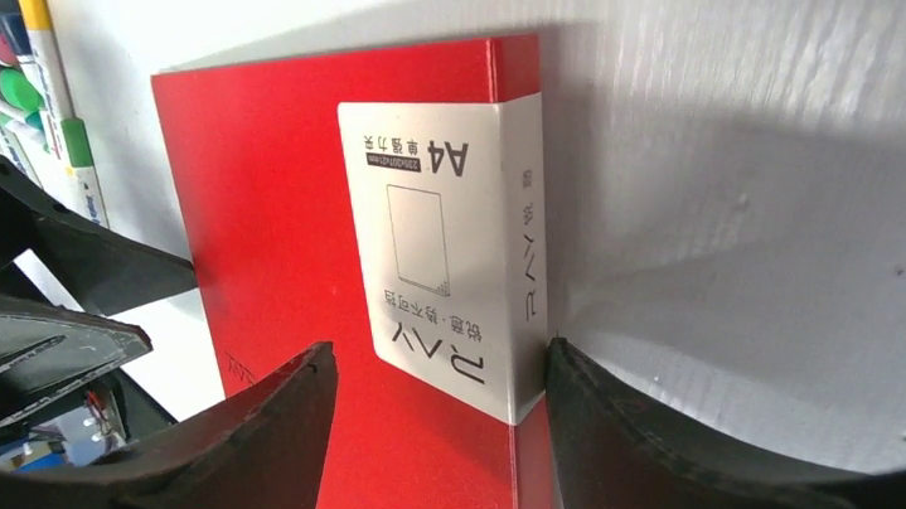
end effector lateral offset to the yellow cap located at 35,14 (mm) = left: 246
forward TCP travel left to the yellow cap located at 35,14 (mm) = 255
range to the marker located at 80,156 (mm) = 362
left or right from the fingertips to the marker located at 80,156 = left
